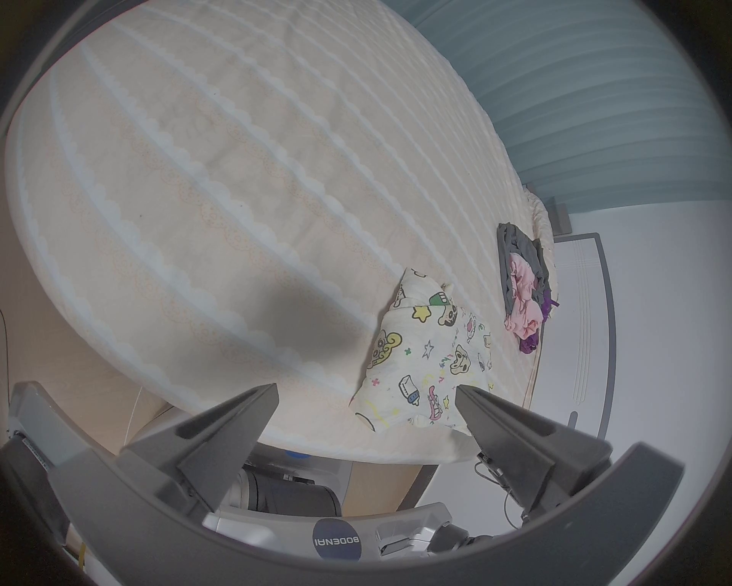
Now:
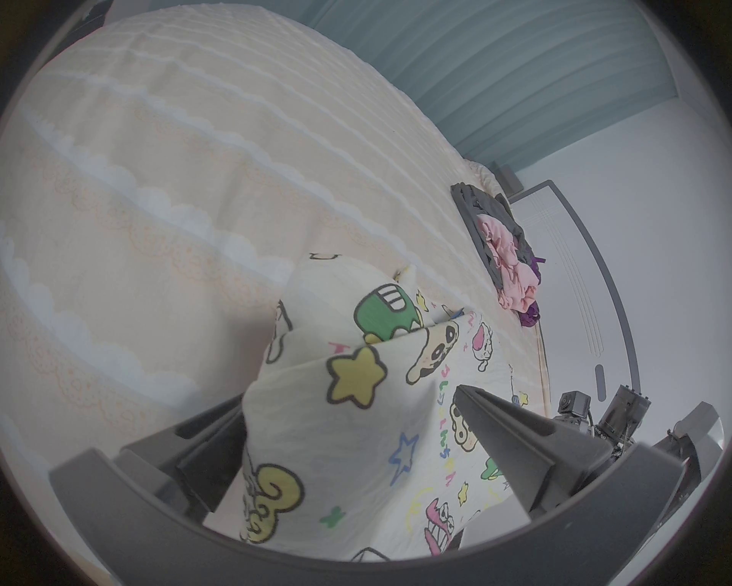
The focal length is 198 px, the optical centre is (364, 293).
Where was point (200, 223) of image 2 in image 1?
[374, 243]
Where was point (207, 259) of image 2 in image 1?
[376, 261]
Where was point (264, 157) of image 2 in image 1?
[398, 207]
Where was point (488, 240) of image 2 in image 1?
[513, 275]
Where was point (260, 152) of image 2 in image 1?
[397, 203]
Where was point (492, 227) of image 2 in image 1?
[518, 266]
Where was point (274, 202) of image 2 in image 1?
[401, 237]
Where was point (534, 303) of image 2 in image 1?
[534, 335]
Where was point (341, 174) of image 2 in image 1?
[430, 221]
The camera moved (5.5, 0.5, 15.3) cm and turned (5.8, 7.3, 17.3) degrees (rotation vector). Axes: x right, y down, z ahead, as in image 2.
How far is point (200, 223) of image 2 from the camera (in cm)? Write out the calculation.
Match in image 1: (374, 243)
Lens distortion: too large to triangulate
Depth by eye ≈ 8.2 cm
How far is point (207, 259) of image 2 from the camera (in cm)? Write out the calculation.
Match in image 1: (376, 261)
Lens distortion: too large to triangulate
Depth by eye ≈ 8.2 cm
